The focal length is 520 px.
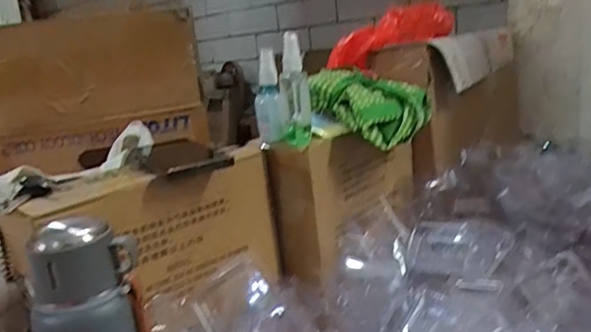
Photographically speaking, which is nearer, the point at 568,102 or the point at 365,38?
the point at 365,38

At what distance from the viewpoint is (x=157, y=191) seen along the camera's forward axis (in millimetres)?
556

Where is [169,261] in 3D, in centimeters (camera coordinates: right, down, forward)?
(-14.2, 10.8, 59.0)

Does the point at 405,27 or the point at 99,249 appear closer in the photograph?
the point at 99,249

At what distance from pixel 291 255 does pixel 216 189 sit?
0.473 ft

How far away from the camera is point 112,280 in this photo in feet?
1.394

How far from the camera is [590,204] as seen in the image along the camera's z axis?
721 millimetres

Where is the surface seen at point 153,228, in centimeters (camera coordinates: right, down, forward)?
(-15.5, 6.8, 57.0)

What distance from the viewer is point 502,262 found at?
0.692 metres

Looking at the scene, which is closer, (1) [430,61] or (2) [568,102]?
(1) [430,61]

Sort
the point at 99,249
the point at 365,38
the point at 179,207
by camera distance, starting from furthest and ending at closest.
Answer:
the point at 365,38
the point at 179,207
the point at 99,249

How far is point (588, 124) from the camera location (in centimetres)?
98.9

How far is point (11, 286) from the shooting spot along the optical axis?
0.559 m

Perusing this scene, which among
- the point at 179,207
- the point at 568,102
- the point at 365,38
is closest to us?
the point at 179,207

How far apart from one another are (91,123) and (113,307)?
1.477 feet

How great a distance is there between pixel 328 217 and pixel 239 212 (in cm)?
11.8

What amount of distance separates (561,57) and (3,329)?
1.043m

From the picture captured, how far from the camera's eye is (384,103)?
0.680 meters

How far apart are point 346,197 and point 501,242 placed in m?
0.225

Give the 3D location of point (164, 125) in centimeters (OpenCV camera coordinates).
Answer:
(-20.5, -6.3, 81.3)

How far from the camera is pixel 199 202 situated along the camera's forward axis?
60.3 cm

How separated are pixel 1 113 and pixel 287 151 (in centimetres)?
45.7

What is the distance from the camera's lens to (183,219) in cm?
59.6
